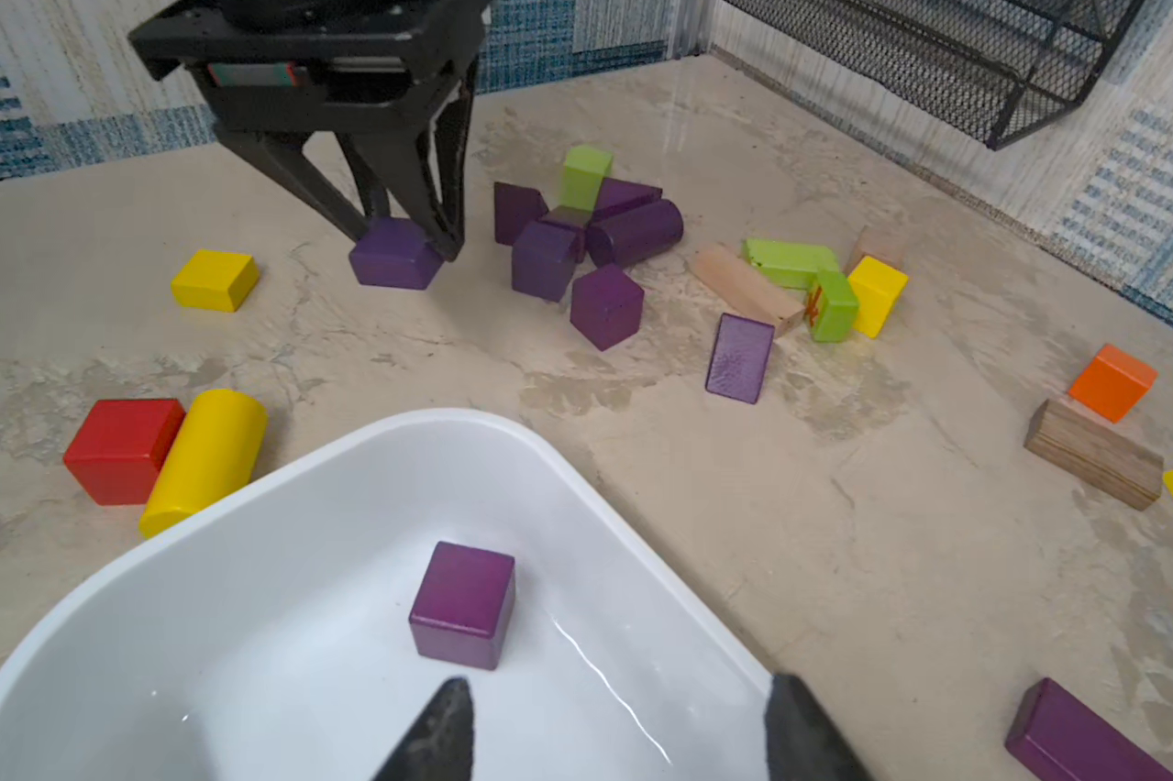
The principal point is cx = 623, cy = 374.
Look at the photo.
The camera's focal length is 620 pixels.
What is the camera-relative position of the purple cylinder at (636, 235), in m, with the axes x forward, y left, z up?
(0.387, -0.009, 0.079)
